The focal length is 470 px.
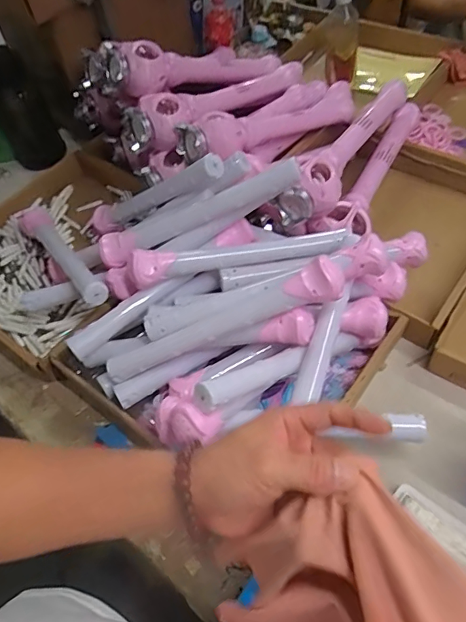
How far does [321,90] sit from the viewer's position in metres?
0.961

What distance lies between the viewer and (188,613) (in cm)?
104.2

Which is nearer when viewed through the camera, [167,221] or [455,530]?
[455,530]

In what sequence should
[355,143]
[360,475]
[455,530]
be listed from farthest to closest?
[355,143], [455,530], [360,475]

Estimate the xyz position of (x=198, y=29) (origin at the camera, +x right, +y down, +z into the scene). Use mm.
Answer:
(-83, -677, 1132)

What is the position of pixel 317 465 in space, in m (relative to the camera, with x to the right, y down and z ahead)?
(0.051, 0.093, 0.284)

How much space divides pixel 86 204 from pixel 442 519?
804mm

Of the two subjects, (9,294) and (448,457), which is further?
(9,294)

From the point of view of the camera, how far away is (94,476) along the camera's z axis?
307 mm

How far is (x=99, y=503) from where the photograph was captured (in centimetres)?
30.6

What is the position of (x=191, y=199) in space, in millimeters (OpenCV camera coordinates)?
(-60, -161, 676)

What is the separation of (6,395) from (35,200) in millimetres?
417

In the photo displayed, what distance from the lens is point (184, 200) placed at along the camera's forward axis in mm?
685

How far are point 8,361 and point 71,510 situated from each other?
1.688ft

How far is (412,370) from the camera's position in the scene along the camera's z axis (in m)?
0.671

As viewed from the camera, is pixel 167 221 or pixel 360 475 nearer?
pixel 360 475

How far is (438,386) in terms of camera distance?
0.651 m

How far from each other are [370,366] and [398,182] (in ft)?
1.412

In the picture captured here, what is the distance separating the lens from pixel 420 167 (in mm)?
870

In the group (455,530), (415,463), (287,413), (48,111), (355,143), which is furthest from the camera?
(48,111)

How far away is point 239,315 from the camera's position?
0.568 metres

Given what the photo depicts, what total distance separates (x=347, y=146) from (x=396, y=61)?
1.956ft

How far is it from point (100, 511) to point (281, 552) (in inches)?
4.70
